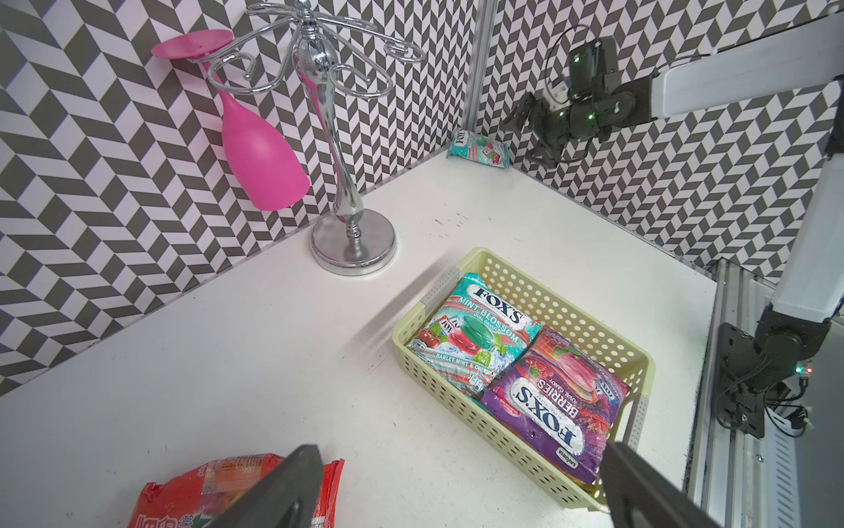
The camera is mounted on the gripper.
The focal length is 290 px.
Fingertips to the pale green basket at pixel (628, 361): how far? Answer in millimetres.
410 mm.
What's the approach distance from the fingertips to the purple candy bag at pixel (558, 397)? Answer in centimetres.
That'd be 19.1 cm.
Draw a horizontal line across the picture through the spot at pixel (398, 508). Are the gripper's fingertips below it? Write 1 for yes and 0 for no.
0.
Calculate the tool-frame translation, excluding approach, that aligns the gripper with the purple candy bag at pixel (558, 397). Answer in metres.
To line the gripper up with the purple candy bag at pixel (558, 397) in its own frame, it should move 0.133 m to the right and 0.182 m down.
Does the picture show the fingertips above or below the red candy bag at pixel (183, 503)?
The fingertips appear above the red candy bag at pixel (183, 503) in the picture.
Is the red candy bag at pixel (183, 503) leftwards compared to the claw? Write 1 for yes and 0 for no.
1
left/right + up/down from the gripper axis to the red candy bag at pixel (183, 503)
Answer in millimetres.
The sideways and vertical offset from the gripper's axis to the red candy bag at pixel (183, 503) is 235 mm to the left and 194 mm down.
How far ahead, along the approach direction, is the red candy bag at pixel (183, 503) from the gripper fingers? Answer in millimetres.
89 mm more.
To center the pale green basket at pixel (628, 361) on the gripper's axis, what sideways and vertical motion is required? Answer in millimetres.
You'd move 255 mm to the right and 191 mm down.
